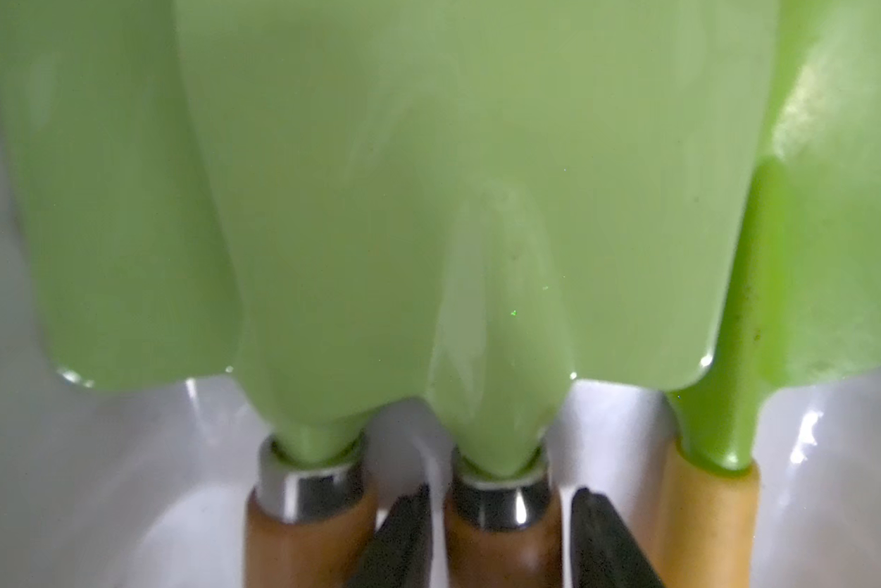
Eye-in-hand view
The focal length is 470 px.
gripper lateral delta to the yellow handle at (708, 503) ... Right by 0.039 meters
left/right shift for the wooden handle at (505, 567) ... Right by 0.002 meters
